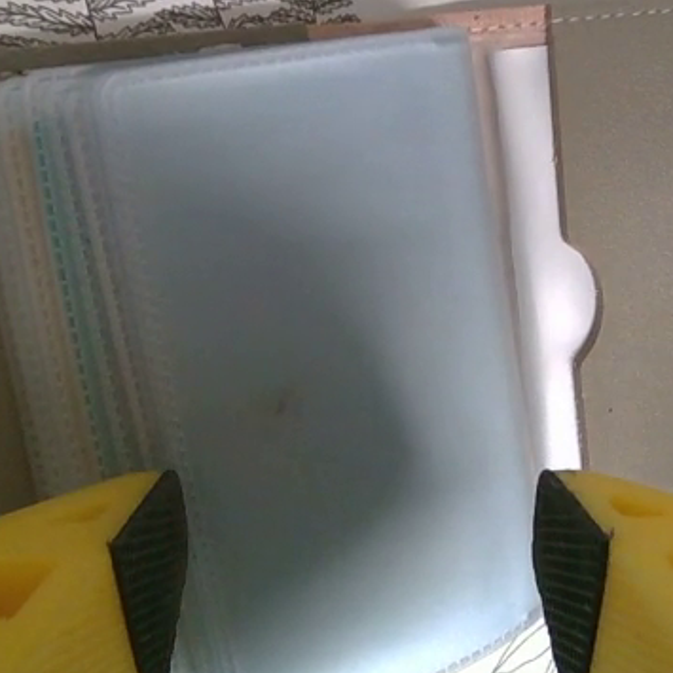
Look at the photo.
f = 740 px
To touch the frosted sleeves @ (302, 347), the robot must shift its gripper 0.8 cm left, 1.3 cm up and 1.7 cm forward.
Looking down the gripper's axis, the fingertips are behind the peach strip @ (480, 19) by 6.0 cm.
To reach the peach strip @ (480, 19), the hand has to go right.
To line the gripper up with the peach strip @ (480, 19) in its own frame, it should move 2.1 cm right and 5.0 cm up.
